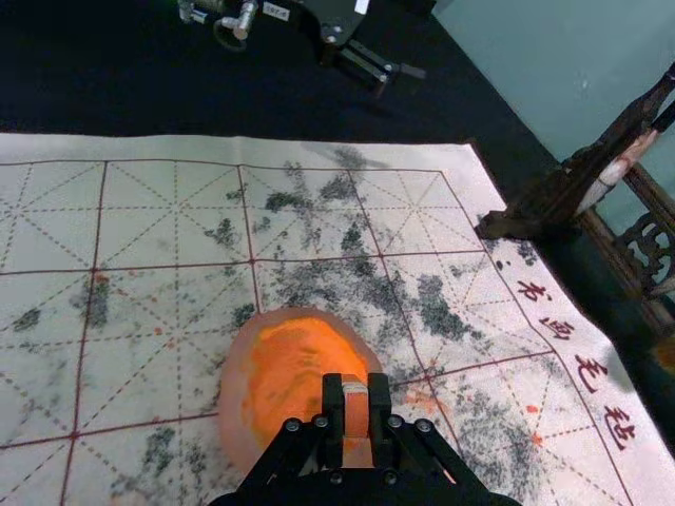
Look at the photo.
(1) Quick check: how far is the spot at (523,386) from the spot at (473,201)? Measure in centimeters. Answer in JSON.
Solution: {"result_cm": 18}
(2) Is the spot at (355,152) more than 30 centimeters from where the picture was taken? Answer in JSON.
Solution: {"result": true}
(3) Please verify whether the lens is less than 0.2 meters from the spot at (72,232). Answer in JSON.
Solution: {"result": false}
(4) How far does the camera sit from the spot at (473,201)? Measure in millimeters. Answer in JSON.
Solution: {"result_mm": 386}
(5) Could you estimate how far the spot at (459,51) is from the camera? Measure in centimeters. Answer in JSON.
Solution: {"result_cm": 60}
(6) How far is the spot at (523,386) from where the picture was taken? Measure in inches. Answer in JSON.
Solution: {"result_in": 10}
